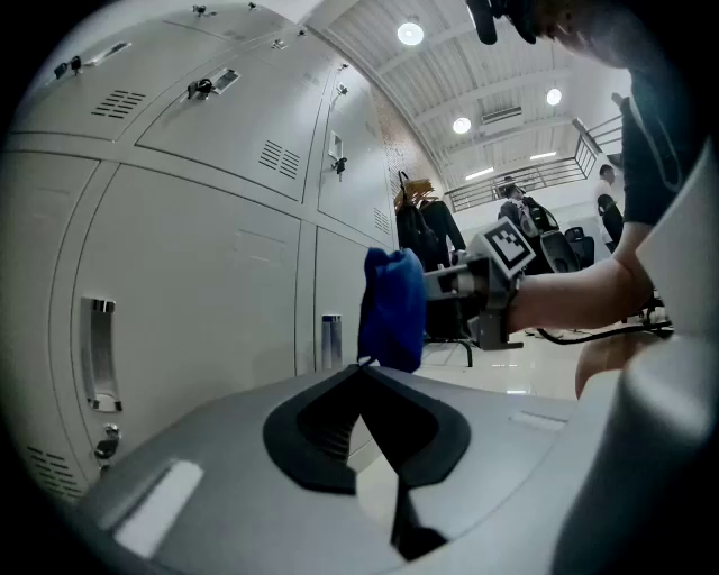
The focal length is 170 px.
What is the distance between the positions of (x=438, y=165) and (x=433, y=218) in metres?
3.761

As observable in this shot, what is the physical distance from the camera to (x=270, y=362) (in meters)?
0.180

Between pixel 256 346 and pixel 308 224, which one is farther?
pixel 308 224

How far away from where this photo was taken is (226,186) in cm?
16.2

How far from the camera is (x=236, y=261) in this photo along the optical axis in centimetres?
16.9

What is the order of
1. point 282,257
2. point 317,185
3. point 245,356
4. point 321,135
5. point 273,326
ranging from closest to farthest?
1. point 245,356
2. point 273,326
3. point 282,257
4. point 317,185
5. point 321,135

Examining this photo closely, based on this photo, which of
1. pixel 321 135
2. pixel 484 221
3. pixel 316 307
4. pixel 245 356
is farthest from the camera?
pixel 484 221

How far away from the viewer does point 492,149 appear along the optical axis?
2816mm

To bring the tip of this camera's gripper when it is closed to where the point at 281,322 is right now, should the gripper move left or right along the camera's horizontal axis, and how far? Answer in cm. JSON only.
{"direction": "left", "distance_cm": 10.7}

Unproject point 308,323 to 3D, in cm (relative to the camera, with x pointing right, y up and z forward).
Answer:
(-7.3, -5.4, 23.1)

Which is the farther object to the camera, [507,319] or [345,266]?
[345,266]

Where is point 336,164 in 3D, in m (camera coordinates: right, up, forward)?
(-0.050, 0.260, 0.316)

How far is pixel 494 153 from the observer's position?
285.1cm

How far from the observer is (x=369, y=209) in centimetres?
40.5

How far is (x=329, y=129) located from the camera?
0.337 metres

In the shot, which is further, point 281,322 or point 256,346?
point 281,322

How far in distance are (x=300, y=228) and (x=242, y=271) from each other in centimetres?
11.0

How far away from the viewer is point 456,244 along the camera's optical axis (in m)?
1.238

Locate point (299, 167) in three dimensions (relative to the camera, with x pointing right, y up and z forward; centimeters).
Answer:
(-10.7, 20.9, 25.5)

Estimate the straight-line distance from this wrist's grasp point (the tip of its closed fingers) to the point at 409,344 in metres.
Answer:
0.072

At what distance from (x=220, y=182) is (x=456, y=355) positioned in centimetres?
156.6

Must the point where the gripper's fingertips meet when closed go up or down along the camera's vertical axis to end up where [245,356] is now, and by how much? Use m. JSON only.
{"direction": "down", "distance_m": 0.026}

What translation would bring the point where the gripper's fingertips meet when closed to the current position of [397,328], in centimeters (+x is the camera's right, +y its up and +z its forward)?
(2.9, 1.0, 5.5)

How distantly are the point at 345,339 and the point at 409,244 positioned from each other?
88.0cm

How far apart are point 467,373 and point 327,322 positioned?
111.4cm

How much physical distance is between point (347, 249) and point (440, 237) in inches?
45.08

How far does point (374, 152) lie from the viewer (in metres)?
0.507
